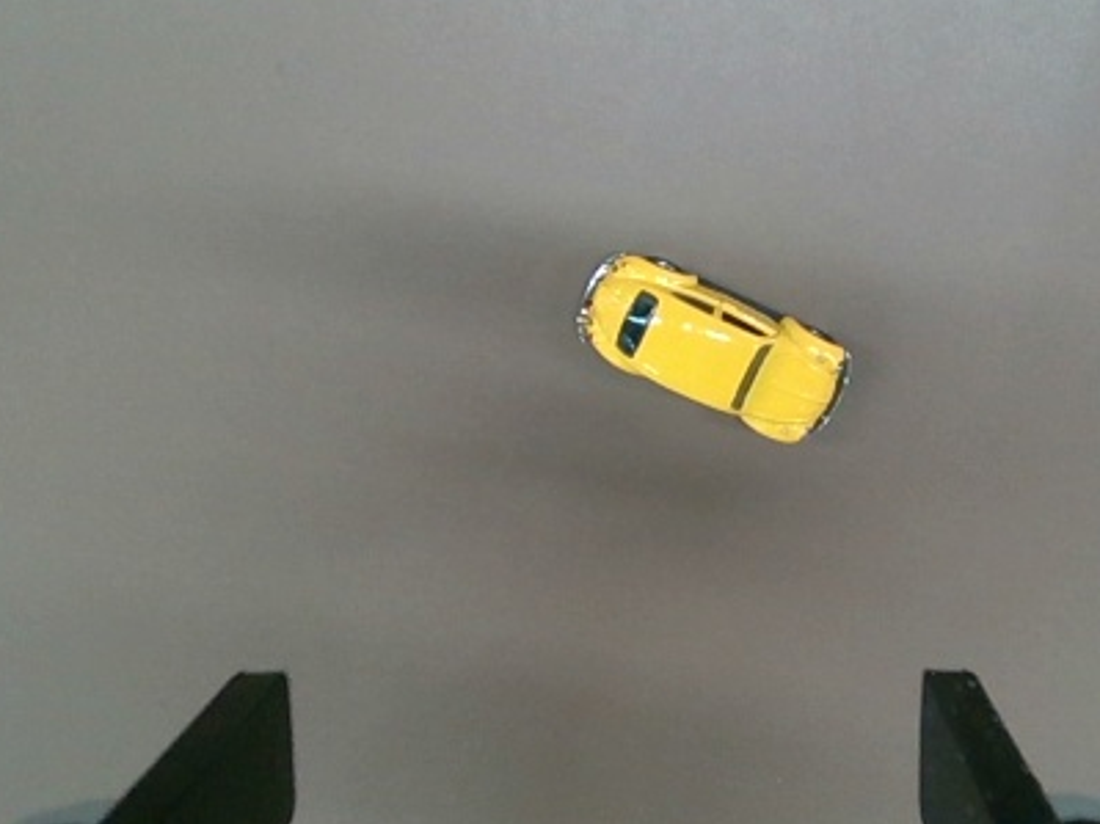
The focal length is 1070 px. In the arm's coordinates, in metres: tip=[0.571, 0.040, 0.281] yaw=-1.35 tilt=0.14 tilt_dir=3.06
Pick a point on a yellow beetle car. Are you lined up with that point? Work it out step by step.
Yellow beetle car: at (676, 332)
Going straight down, the gripper lands at: (675, 309)
Error right in the picture ≈ 0.000 m
Error up in the picture ≈ -0.008 m
Picture right, in the arm's axes = (cos(yaw), sin(yaw)) = (cos(-1.35), sin(-1.35)) = (0.219, -0.976)
Picture up, in the arm's axes = (-sin(yaw), cos(yaw)) = (0.976, 0.219)
Move = error right * picture right + error up * picture up = 0.000 * (0.219, -0.976) + (-0.008) * (0.976, 0.219) = (-0.008, -0.002) m
New position = tip + move = (0.571, 0.040) + (-0.008, -0.002) = (0.563, 0.038) m
Distance to move = sqrt((-0.008)^2 + (-0.002)^2) = 0.008 m
Lined up (within 0.02 m)? 0.008 < 0.02, so yes
